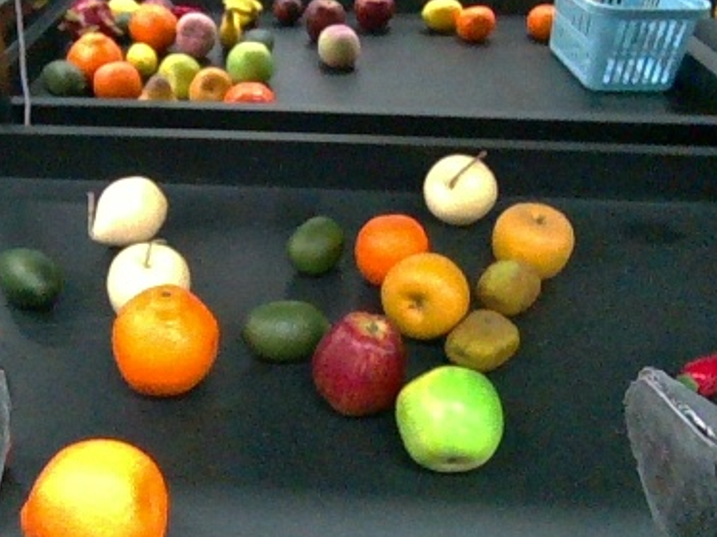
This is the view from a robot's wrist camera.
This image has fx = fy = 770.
* **object width the green apple (m):** 0.084
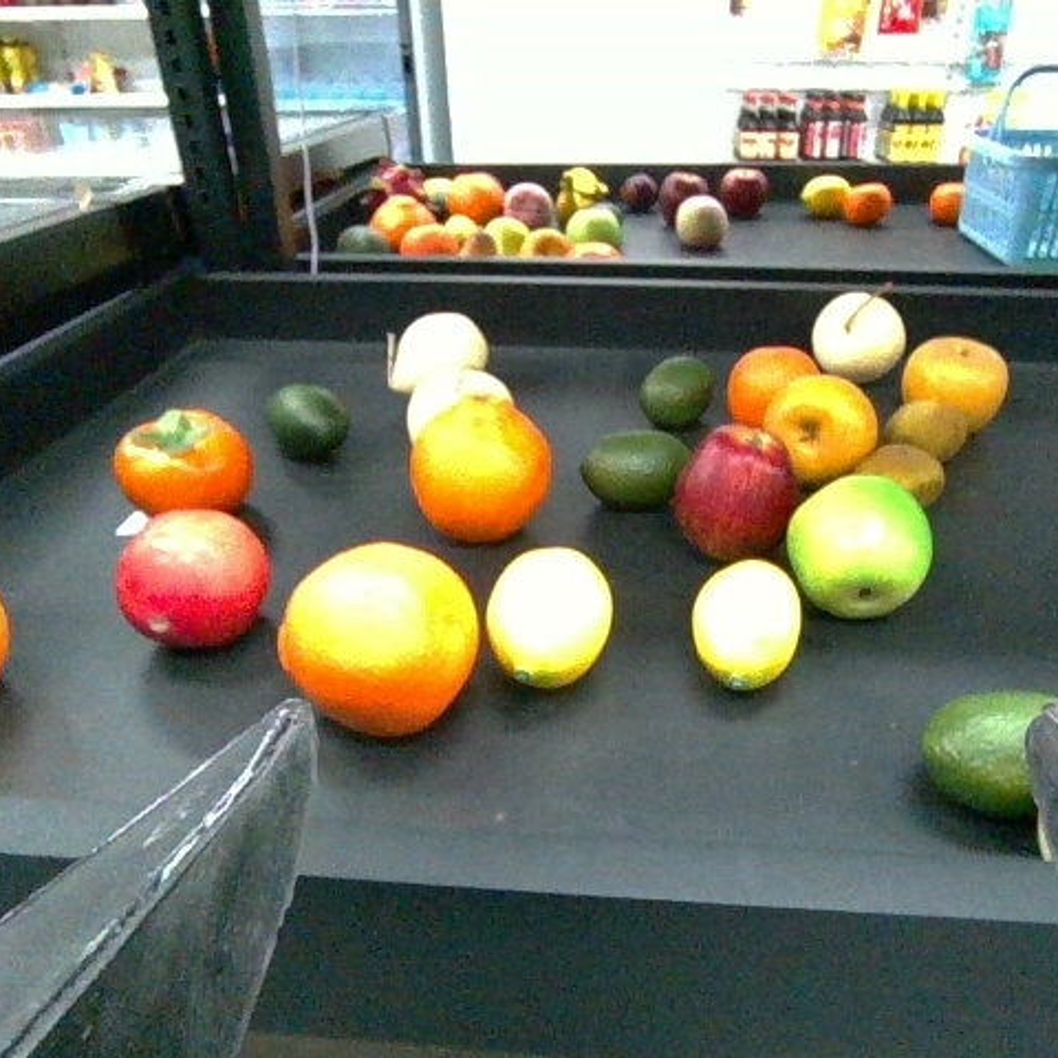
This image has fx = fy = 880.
* **object width the lemon (m):** 0.071
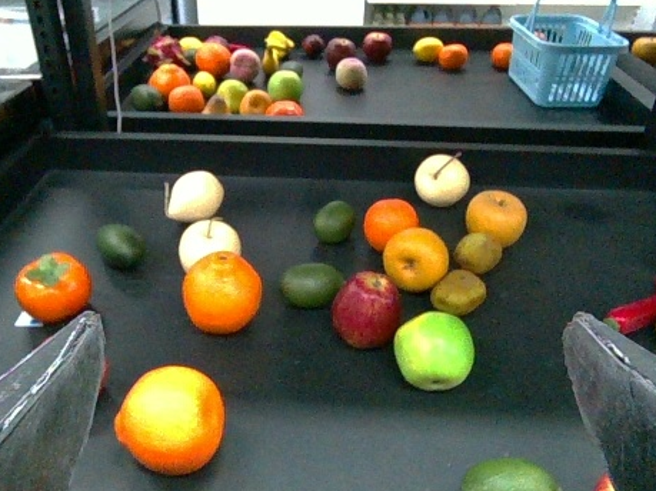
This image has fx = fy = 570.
* **object width the dark green avocado (m):** 0.066
